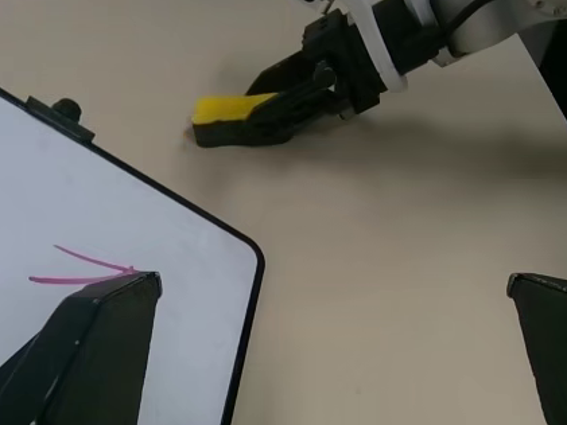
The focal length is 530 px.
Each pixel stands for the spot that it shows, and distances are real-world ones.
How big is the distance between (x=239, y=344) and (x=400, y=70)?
0.200 meters

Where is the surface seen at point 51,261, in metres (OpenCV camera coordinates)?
(-0.089, 0.019, 0.205)

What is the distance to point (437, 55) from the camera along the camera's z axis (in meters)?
0.339

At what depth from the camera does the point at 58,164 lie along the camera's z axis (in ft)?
0.767

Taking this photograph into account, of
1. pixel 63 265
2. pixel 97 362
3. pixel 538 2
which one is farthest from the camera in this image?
pixel 538 2

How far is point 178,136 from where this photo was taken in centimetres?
41.8

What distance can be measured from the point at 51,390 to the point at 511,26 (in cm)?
33.1

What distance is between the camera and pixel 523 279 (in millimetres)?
99

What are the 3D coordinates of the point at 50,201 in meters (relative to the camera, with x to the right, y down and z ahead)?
(-0.096, -0.005, 0.220)

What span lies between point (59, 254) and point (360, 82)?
0.702ft

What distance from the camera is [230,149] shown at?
1.281 feet

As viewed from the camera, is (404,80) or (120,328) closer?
(120,328)

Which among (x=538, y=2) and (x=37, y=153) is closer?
(x=37, y=153)

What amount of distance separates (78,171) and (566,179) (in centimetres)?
29.7

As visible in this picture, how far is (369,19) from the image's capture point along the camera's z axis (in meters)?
0.321

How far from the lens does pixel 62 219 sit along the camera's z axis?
0.718 feet

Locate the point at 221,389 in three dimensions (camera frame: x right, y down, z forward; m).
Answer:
(-0.026, 0.074, 0.217)

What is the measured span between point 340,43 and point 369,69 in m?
0.025

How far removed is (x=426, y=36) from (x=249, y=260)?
6.82 inches

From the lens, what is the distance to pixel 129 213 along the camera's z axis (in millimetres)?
244

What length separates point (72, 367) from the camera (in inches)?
2.55

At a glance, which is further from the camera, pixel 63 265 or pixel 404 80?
pixel 404 80

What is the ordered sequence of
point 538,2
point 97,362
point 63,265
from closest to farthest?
point 97,362, point 63,265, point 538,2
